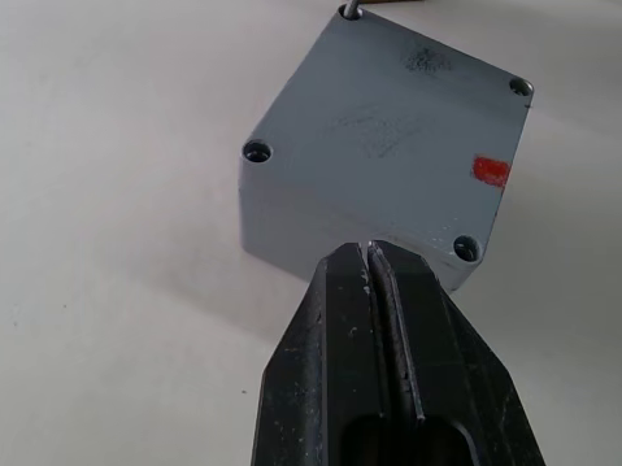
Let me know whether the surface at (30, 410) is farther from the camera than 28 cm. No.
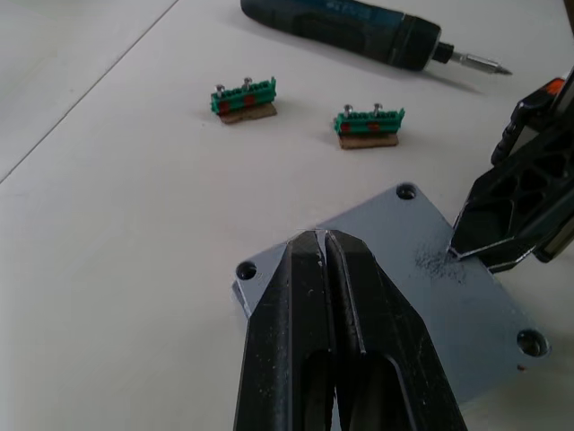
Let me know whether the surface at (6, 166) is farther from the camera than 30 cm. No.
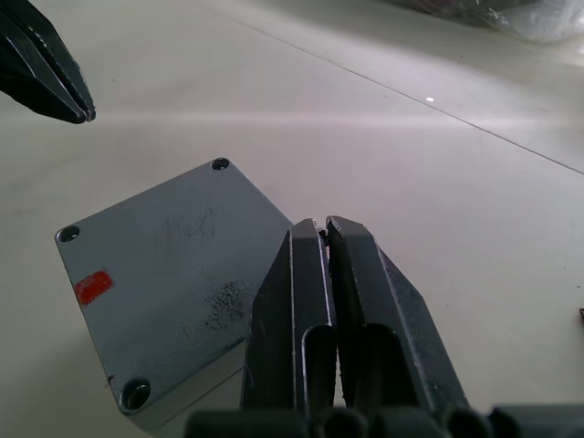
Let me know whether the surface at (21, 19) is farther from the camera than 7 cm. Yes.
